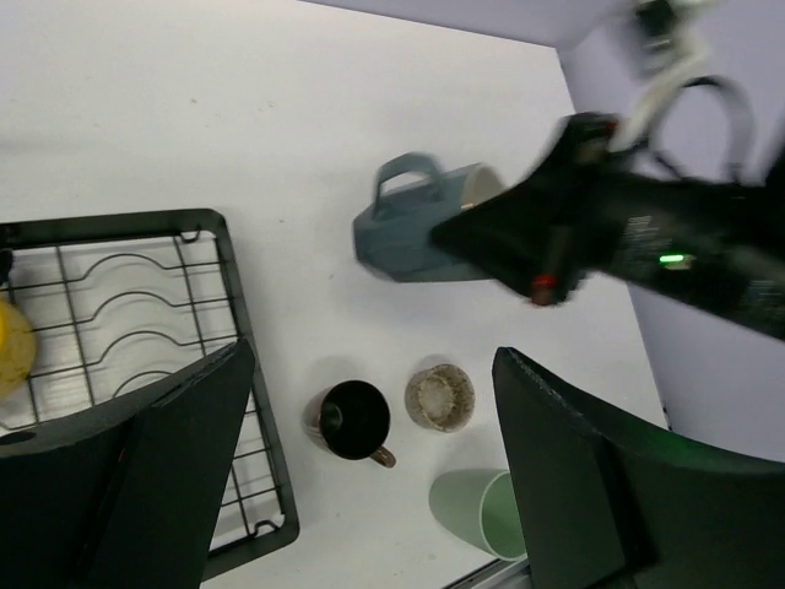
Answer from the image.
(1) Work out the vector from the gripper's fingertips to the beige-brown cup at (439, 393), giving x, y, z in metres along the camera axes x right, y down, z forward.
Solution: 0.062, 0.091, 0.398
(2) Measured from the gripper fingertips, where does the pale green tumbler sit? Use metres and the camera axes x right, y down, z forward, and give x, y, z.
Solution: 0.082, 0.171, 0.292
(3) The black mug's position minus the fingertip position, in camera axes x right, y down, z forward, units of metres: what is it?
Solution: -0.036, 0.101, 0.318
